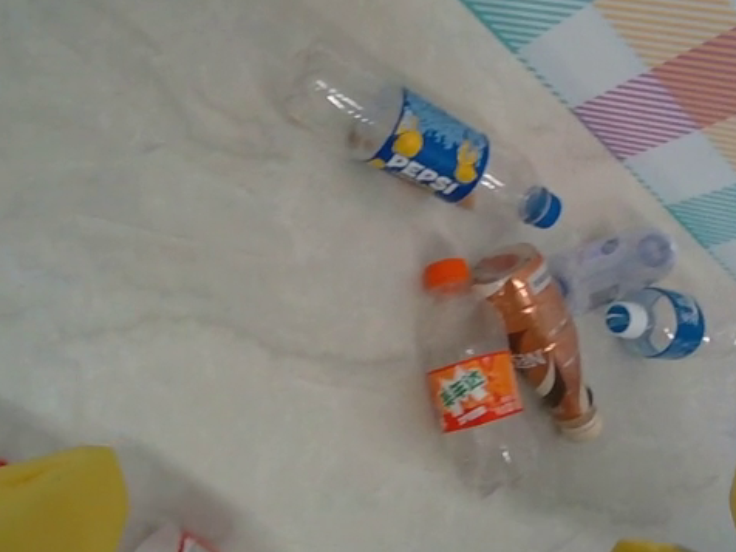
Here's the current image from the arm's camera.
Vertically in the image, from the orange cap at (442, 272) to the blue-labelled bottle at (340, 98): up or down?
up
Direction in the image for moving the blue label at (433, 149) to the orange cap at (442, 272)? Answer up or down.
down
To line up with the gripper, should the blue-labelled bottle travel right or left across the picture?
right
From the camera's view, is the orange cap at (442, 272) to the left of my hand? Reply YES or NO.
NO.
